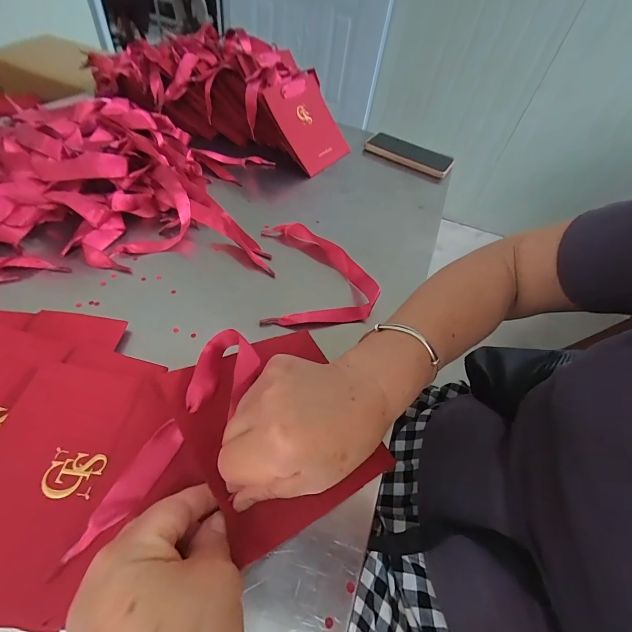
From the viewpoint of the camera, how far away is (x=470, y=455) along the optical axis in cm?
32.0

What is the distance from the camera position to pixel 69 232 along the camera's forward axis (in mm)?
396

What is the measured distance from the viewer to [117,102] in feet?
1.442

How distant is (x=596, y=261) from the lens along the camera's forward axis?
245mm

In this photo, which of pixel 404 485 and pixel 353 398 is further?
pixel 404 485

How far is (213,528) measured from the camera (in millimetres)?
182

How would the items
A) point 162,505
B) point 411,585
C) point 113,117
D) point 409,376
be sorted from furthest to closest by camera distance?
point 113,117 → point 411,585 → point 409,376 → point 162,505

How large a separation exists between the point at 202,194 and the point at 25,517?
350 millimetres

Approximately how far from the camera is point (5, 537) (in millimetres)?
177

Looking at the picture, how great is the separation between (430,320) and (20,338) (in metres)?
0.323

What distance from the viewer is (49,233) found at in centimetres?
37.9

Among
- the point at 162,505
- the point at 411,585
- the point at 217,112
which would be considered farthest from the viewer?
the point at 217,112

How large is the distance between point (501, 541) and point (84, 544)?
287 millimetres

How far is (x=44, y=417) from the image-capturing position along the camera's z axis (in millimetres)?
221

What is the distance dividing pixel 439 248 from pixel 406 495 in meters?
0.424

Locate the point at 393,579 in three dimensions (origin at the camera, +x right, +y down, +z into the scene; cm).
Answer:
(7.9, 26.7, 32.7)

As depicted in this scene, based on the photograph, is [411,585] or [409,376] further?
[411,585]

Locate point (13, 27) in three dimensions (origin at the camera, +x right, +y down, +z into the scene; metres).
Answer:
(-1.295, -1.234, 1.378)

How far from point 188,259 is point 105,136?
19.4 cm

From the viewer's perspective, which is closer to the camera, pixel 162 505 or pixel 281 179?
pixel 162 505

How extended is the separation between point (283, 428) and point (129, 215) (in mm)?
363

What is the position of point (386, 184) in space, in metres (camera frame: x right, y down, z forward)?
(0.123, -0.230, 0.562)

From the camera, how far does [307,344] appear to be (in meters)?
0.304
